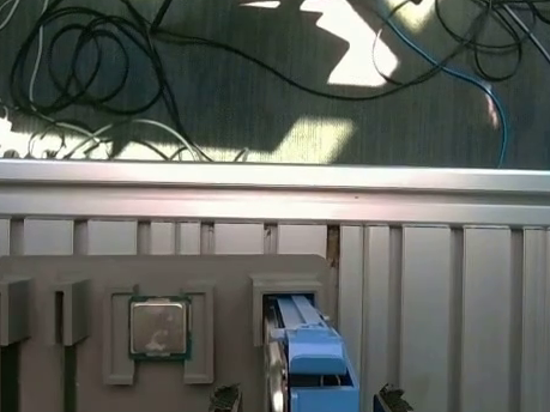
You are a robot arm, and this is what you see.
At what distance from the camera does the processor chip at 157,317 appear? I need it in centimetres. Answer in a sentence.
The camera sees the processor chip at 157,317 at a depth of 27.5 cm.

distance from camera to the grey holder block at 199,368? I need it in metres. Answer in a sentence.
The camera is separated from the grey holder block at 199,368 by 0.279 m.

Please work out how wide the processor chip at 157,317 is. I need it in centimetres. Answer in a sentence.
The processor chip at 157,317 is approximately 3.4 cm in width.

